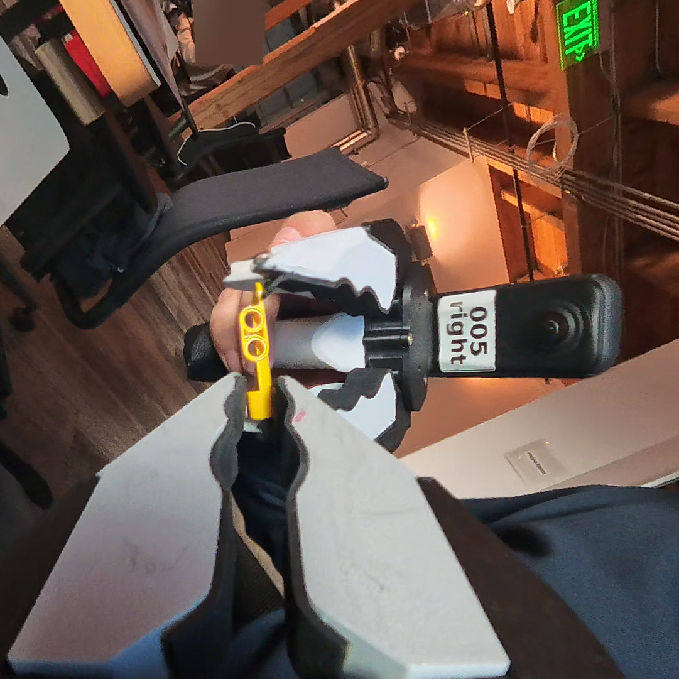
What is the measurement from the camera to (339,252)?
175 millimetres

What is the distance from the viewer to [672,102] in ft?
12.58

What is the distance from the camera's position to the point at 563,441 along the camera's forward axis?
2872 millimetres

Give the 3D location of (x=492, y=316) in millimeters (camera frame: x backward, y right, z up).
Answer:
(-265, 70, 7)

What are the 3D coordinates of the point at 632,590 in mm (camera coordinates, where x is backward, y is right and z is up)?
(-245, 135, -121)

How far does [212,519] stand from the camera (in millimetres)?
79

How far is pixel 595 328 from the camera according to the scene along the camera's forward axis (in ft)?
0.78

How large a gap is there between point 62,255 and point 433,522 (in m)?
0.96

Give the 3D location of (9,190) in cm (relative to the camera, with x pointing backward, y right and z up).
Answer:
(-26.1, -17.6, 7.7)

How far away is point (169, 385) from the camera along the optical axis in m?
2.34

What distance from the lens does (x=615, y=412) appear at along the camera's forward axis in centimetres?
290.0

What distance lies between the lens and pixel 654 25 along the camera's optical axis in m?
4.03

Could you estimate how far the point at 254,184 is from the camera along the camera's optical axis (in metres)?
1.17
